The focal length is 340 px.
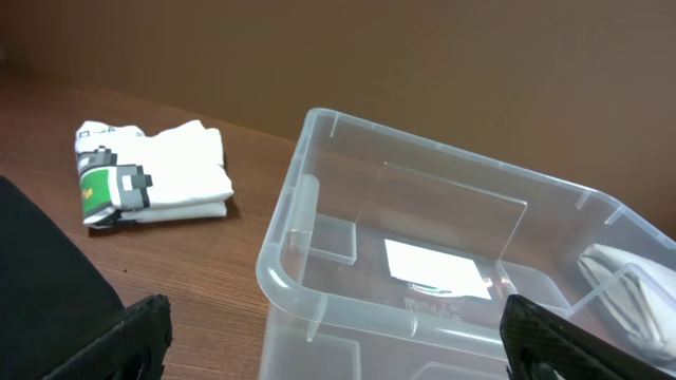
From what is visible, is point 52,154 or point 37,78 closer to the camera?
point 52,154

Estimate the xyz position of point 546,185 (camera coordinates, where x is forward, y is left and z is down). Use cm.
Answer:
(41.2, -25.0, -0.7)

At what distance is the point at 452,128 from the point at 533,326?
54.7 cm

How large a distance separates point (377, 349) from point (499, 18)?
503mm

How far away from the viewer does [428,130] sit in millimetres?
592

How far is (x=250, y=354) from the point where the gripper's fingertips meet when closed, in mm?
193

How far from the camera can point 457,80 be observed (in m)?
0.55

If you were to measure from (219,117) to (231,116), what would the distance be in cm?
2.2

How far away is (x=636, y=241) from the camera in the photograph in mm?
365

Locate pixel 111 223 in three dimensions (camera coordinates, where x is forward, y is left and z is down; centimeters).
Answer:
(31.0, 20.8, 2.9)

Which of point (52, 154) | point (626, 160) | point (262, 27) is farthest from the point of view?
point (626, 160)

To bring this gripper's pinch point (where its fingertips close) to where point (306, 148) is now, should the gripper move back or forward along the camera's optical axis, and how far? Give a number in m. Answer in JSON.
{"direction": "forward", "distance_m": 0.169}

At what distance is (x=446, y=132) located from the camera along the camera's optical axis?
23.34 inches

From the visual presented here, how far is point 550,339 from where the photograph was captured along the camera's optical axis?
73 mm

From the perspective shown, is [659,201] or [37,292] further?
[659,201]

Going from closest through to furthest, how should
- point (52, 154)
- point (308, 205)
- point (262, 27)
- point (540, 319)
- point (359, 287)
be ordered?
point (540, 319) → point (308, 205) → point (359, 287) → point (52, 154) → point (262, 27)

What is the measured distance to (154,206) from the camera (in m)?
0.33

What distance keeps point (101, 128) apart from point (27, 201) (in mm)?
124

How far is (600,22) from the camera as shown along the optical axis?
1.623 ft

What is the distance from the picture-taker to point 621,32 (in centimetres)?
50.0

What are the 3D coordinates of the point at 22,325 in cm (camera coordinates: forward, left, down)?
(21.4, 19.9, 8.5)

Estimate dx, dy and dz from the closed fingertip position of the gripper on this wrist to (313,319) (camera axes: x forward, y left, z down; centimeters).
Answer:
(6.6, 1.2, 2.7)

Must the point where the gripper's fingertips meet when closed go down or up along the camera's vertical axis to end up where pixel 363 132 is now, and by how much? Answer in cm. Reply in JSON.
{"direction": "up", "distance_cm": 9.9}

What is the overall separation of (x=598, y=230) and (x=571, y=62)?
0.908ft

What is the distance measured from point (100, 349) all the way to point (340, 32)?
0.53 m

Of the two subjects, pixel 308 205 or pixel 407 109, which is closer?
pixel 308 205

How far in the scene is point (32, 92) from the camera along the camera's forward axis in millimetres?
493
